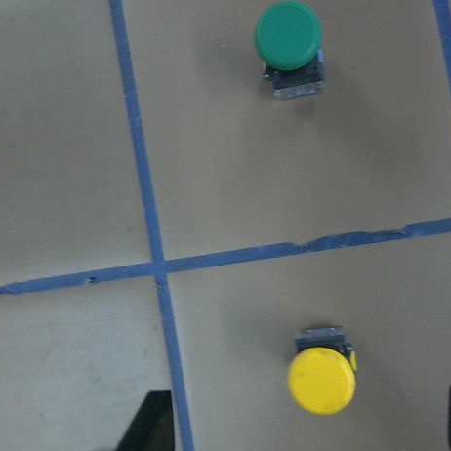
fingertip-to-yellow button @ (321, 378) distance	0.10 metres
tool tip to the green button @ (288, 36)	0.19 metres
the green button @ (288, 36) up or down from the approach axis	up
